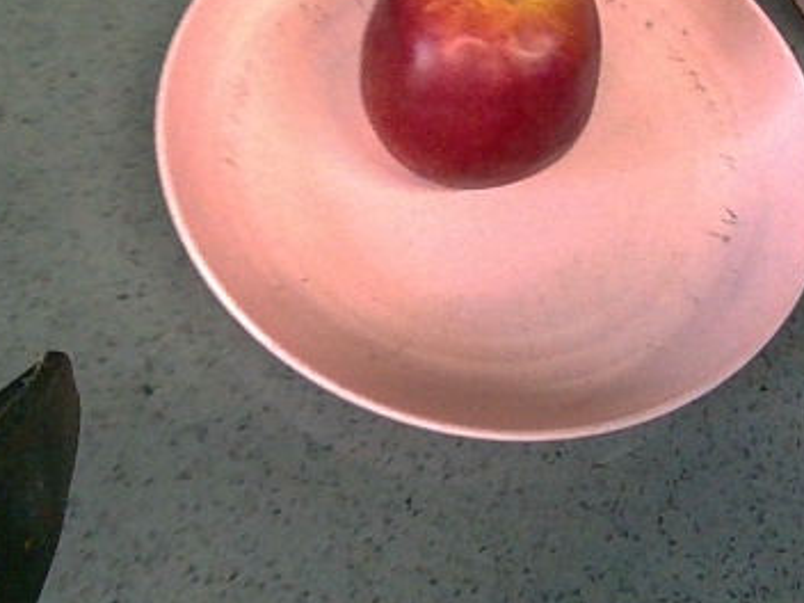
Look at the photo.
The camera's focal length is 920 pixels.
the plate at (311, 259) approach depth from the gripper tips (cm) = 17.6
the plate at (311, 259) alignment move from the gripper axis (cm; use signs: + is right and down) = -2.2, 9.9
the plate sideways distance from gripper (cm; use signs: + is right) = -2.2
